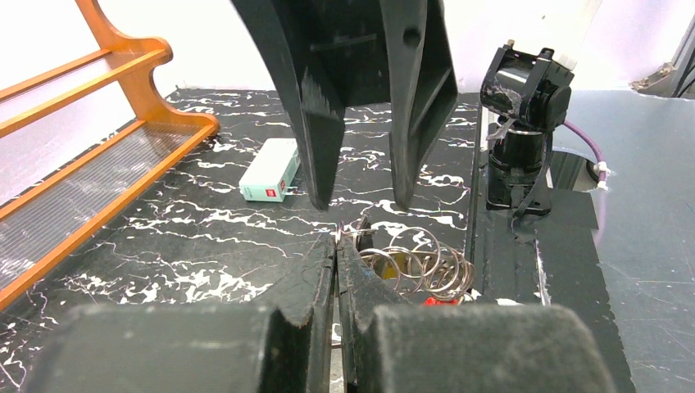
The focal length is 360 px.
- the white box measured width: 65 mm
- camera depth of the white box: 471 mm
